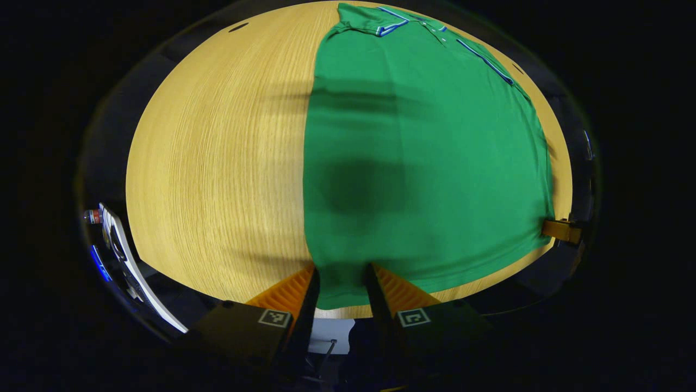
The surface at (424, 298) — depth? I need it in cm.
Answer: 8.0
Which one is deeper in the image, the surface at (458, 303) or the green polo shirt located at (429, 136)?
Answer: green polo shirt located at (429, 136)
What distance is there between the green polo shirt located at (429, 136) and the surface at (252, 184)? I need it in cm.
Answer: 15.6
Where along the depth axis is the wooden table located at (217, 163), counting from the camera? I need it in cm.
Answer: 12.3
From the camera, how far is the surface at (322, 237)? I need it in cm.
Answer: 13.3
